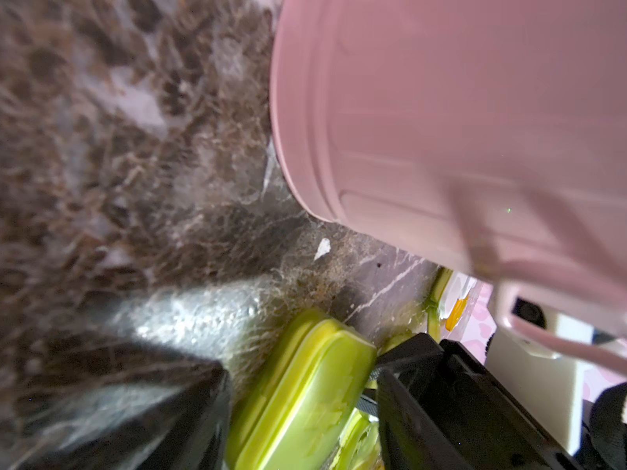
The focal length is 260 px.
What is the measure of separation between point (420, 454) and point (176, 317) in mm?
72

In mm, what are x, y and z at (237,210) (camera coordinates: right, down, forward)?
(-23, -7, 77)

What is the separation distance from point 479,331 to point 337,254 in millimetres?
838

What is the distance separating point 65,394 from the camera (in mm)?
58

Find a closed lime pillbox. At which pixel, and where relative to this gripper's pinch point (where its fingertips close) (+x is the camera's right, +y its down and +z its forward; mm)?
[302, 402], offset (0, 11, 7)

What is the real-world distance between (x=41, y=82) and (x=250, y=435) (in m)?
0.112

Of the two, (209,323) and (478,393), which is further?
(478,393)

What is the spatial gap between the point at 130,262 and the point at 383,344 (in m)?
0.208

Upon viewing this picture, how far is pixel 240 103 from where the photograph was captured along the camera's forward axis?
0.222 ft

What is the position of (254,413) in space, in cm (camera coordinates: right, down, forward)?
(-2.3, 6.5, 10.2)

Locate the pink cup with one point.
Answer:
(465, 122)

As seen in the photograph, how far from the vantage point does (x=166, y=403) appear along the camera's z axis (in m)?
0.080

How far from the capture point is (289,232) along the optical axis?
3.81 inches

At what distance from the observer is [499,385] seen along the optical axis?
16.5 cm

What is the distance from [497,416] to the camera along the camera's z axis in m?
0.147

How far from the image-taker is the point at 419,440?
0.222 ft

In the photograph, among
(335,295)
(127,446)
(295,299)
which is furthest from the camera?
(335,295)

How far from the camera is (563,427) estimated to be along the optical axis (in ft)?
0.448

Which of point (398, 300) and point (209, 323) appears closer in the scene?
point (209, 323)
